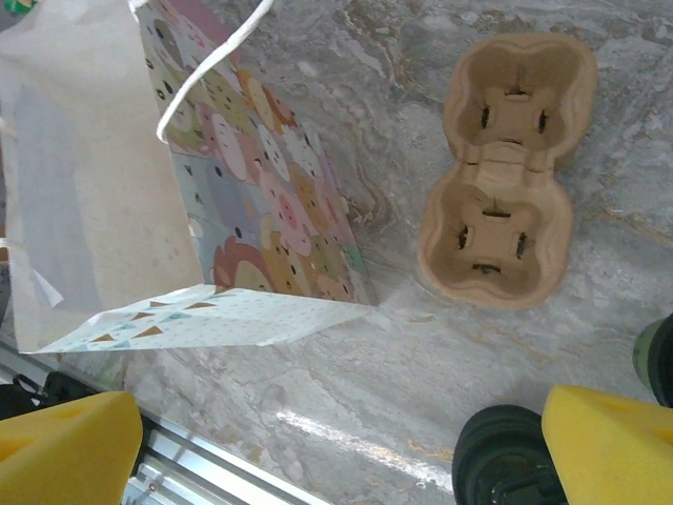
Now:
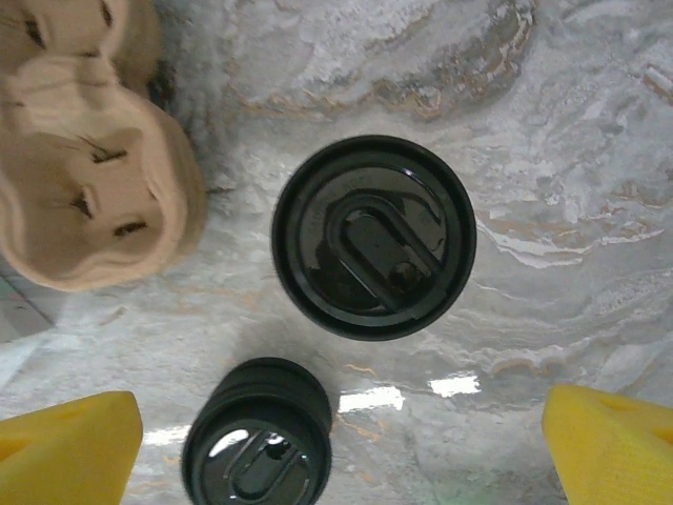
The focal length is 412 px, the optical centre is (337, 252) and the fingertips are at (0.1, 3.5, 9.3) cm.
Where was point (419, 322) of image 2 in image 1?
out of view
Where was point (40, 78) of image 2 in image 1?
[499, 155]
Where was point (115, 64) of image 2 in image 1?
[555, 162]
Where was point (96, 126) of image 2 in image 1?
[513, 195]
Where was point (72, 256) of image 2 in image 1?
[448, 271]
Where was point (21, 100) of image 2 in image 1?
[475, 162]
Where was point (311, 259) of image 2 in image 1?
out of view
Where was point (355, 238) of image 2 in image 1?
out of view
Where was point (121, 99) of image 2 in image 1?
[550, 187]
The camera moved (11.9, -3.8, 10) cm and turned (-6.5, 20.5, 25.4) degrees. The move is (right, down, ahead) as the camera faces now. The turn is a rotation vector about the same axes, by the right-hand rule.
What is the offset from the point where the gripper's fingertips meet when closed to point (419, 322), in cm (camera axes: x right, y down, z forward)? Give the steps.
Same point in image 1: out of view, so can't triangulate
Depth ≈ 17.3 cm
Right of the camera = (x - centre x) × depth / focal length = (419 - 337) × 17.3 / 412 = 3.4 cm
Down from the camera = (y - centre y) × depth / focal length = (322 - 252) × 17.3 / 412 = 2.9 cm
From the fingertips = (right, down, depth) - fingertips = (3.4, 2.9, 17.3) - (0.1, 3.5, 9.3) = (3.3, -0.6, 8.0) cm
Between the fingers? no
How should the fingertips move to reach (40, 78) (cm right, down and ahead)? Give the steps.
Same point in image 1: (499, 155)
Lens distortion: small
Corrected for the turn = (499, 155) rotated by (6.5, -20.5, -25.4) degrees = (286, 83)
Shift in x = 286 - 40 = 246 px
Pixels from centre = 286 - 337 = -51 px
Depth = (focal length × move right - pixels from centre × move ahead) / shift = (412 × 11.9 - (-51) × 10) / 246 = (4902.8 - (-510)) / 246 = 5412.8 / 246 = 22.0 cm
Right of the camera ≈ -16.1 cm
Down from the camera ≈ -9.4 cm
From the fingertips = (right, down, depth) - fingertips = (-16.1, -9.4, 22.0) - (0.1, 3.5, 9.3) = (-16.2, -12.9, 12.7) cm
Between the fingers? no
